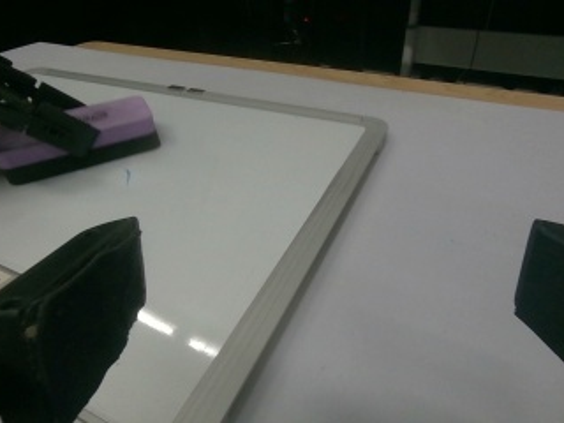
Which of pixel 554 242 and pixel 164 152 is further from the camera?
pixel 164 152

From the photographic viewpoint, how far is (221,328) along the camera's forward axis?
0.18 m

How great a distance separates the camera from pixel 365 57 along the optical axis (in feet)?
5.75

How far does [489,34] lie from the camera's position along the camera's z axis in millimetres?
1477

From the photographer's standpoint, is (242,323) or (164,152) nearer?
(242,323)

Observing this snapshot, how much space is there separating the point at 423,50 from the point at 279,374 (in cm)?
174.4

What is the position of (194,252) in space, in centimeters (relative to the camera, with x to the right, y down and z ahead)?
(-4.9, 2.3, 21.6)

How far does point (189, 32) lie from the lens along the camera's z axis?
5.622ft

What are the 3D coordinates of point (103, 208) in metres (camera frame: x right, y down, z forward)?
(-0.117, -0.002, 0.252)

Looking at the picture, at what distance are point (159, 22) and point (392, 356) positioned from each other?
1704 millimetres

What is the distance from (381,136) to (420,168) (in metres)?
0.04

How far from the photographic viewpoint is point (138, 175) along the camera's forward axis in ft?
0.92

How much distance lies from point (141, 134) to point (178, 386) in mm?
203

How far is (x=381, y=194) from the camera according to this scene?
0.849 feet

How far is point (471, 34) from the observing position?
59.22 inches

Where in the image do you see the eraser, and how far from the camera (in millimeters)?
(127, 122), 288 millimeters

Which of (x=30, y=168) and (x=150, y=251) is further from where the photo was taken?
(x=30, y=168)

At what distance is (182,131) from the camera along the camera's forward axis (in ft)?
1.09
